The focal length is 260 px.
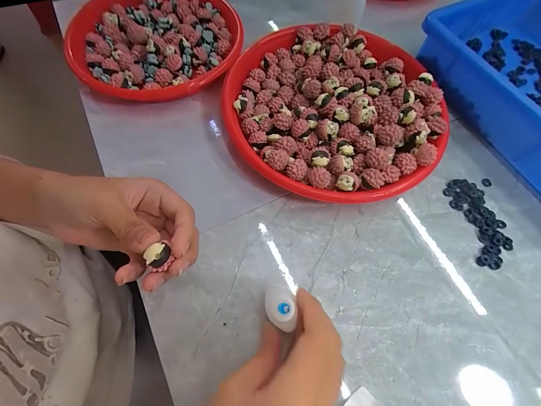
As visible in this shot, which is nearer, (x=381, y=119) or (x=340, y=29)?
(x=381, y=119)

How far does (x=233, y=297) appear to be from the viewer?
0.222 m

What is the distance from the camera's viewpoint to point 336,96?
0.902ft

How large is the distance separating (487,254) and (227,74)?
31.0 centimetres

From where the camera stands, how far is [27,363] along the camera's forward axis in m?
0.216

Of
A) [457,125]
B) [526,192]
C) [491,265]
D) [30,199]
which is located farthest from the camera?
[457,125]

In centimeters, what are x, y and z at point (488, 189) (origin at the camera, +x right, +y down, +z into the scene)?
(23.0, -1.4, 27.6)

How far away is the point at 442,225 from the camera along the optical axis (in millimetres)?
258

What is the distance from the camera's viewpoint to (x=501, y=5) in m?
0.349

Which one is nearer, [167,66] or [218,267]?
[218,267]

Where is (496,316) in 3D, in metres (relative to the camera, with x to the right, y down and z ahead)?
(0.197, 0.099, 0.227)

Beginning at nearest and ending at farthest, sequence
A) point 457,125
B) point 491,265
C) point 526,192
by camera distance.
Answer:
1. point 491,265
2. point 526,192
3. point 457,125

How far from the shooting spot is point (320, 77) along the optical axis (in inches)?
11.47

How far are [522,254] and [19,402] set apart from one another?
1.465 feet

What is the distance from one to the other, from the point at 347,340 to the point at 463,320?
0.339 feet

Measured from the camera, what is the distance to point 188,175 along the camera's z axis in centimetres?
27.1

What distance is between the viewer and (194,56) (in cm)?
30.4

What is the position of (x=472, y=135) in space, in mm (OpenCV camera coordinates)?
(236, -79, 306)

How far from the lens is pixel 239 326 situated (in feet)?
0.700

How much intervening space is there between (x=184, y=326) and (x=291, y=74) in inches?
11.03

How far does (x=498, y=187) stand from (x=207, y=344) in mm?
327

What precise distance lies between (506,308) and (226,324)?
245 millimetres

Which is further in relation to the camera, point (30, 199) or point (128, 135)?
point (128, 135)
